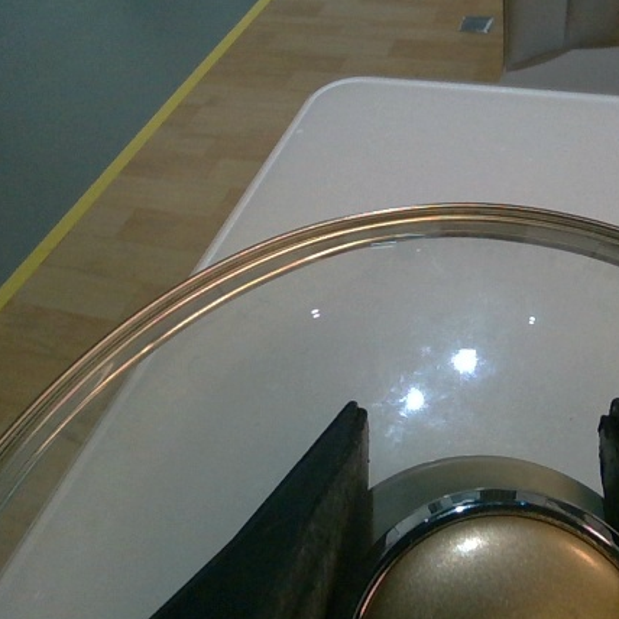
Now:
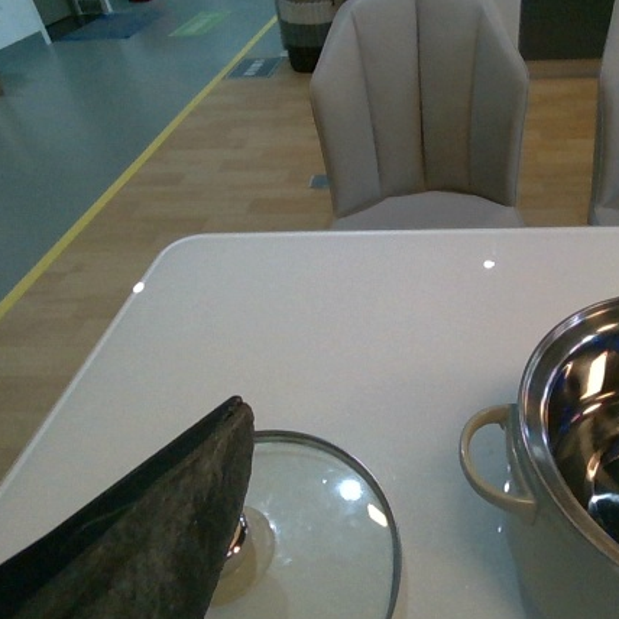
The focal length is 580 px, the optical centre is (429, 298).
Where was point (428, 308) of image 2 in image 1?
out of view
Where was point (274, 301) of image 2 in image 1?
[463, 185]
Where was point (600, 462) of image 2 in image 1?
out of view
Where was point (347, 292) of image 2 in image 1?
[569, 185]
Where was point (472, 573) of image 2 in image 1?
out of view
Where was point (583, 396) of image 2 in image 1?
out of view
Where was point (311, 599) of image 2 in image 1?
out of view
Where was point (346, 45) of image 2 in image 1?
out of view
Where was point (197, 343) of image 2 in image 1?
hidden
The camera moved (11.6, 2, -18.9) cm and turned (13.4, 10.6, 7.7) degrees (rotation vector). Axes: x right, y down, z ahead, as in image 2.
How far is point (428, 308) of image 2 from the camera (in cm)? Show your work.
Match in image 1: out of view, so can't triangulate
Depth ≈ 66.0 cm
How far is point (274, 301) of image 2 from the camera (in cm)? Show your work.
Match in image 1: (463, 185)
Lens distortion: small
Corrected for the turn = (463, 185) rotated by (-13.4, -10.6, -7.7) degrees = (349, 325)
Disparity in x = 349 − 274 = 75 px
Pixels from centre = 349 − 429 = -80 px
Depth = (focal length × move right − pixels from centre × move ahead) ÷ disparity = (580 × 11.6 − (-80) × (-18.9)) ÷ 75 = (6728 − 1512) ÷ 75 = 5216 ÷ 75 = 69.5 cm
